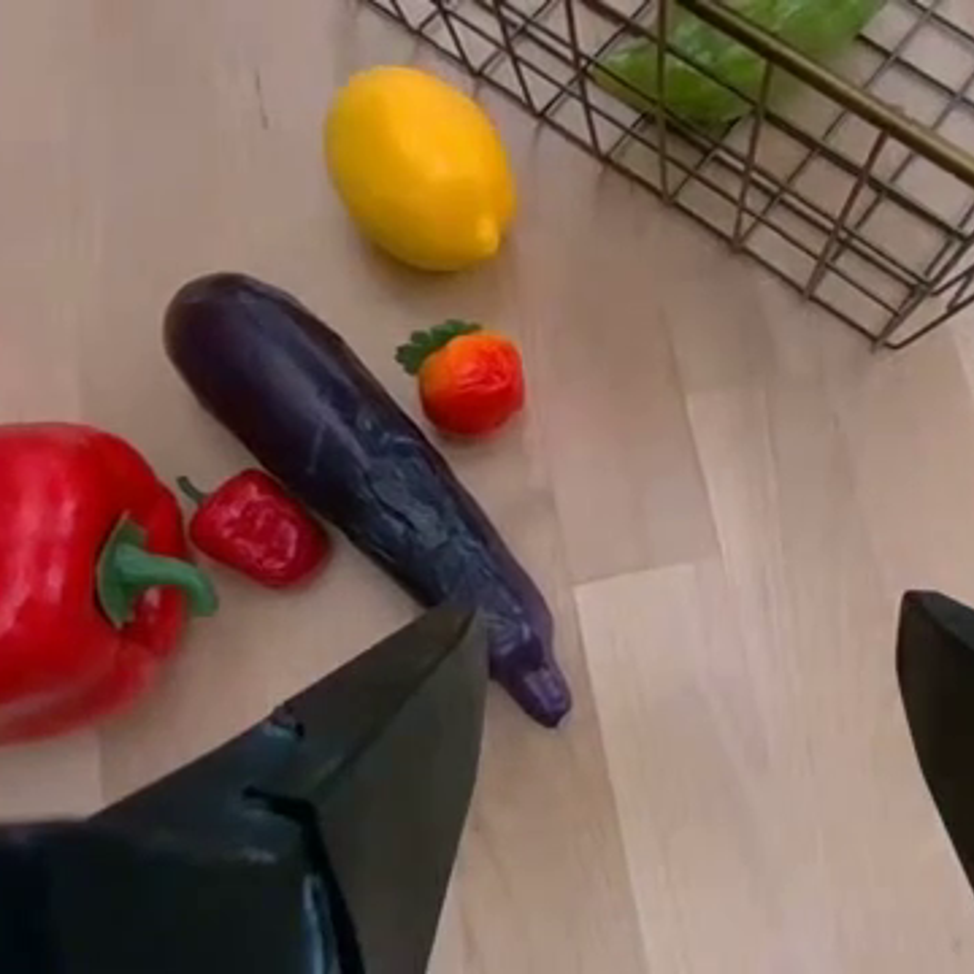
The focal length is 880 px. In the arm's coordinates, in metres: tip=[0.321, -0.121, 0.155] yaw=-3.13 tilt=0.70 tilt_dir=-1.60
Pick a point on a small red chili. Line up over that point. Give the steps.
Small red chili: pixel (255, 528)
Where the gripper would land: (625, 728)
Gap right in the image ≈ -0.106 m
Gap up in the image ≈ 0.053 m
Image right, in the arm's axes = (cos(yaw), sin(yaw)) = (cos(-3.13), sin(-3.13)) = (-1.000, -0.012)
Image up, in the arm's axes = (-sin(yaw), cos(yaw)) = (0.012, -1.000)
Move = gap right * image right + gap up * image up = -0.106 * (-1.000, -0.012) + 0.053 * (0.012, -1.000) = (0.107, -0.052) m
New position = tip + move = (0.321, -0.121) + (0.107, -0.052) = (0.428, -0.173) m
Length of the move = sqrt(0.107^2 + (-0.052)^2) = 0.119 m
Lined up to begin with (within 0.02 m)? 0.119 >= 0.02, so no
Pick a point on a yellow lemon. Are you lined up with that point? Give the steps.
Yellow lemon: pixel (420, 166)
Where the gripper would land: (625, 728)
Gap right in the image ≈ -0.063 m
Gap up in the image ≈ 0.158 m
Image right, in the arm's axes = (cos(yaw), sin(yaw)) = (cos(-3.13), sin(-3.13)) = (-1.000, -0.012)
Image up, in the arm's axes = (-sin(yaw), cos(yaw)) = (0.012, -1.000)
Move = gap right * image right + gap up * image up = -0.063 * (-1.000, -0.012) + 0.158 * (0.012, -1.000) = (0.065, -0.157) m
New position = tip + move = (0.321, -0.121) + (0.065, -0.157) = (0.386, -0.278) m
Length of the move = sqrt(0.065^2 + (-0.157)^2) = 0.170 m
Lined up (within 0.02 m)? 0.170 >= 0.02, so no
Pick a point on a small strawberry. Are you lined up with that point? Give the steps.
Small strawberry: pixel (464, 380)
Where the gripper would land: (625, 728)
Gap right in the image ≈ -0.049 m
Gap up in the image ≈ 0.098 m
Image right, in the arm's axes = (cos(yaw), sin(yaw)) = (cos(-3.13), sin(-3.13)) = (-1.000, -0.012)
Image up, in the arm's axes = (-sin(yaw), cos(yaw)) = (0.012, -1.000)
Move = gap right * image right + gap up * image up = -0.049 * (-1.000, -0.012) + 0.098 * (0.012, -1.000) = (0.050, -0.097) m
New position = tip + move = (0.321, -0.121) + (0.050, -0.097) = (0.371, -0.218) m
Length of the move = sqrt(0.050^2 + (-0.097)^2) = 0.109 m
Lined up (within 0.02 m)? 0.109 >= 0.02, so no
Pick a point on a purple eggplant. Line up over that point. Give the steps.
Purple eggplant: pixel (355, 474)
Where the gripper would land: (625, 728)
Gap right in the image ≈ -0.076 m
Gap up in the image ≈ 0.065 m
Image right, in the arm's axes = (cos(yaw), sin(yaw)) = (cos(-3.13), sin(-3.13)) = (-1.000, -0.012)
Image up, in the arm's axes = (-sin(yaw), cos(yaw)) = (0.012, -1.000)
Move = gap right * image right + gap up * image up = -0.076 * (-1.000, -0.012) + 0.065 * (0.012, -1.000) = (0.077, -0.064) m
New position = tip + move = (0.321, -0.121) + (0.077, -0.064) = (0.398, -0.185) m
Length of the move = sqrt(0.077^2 + (-0.064)^2) = 0.100 m
Lined up to begin with (within 0.02 m)? 0.100 >= 0.02, so no
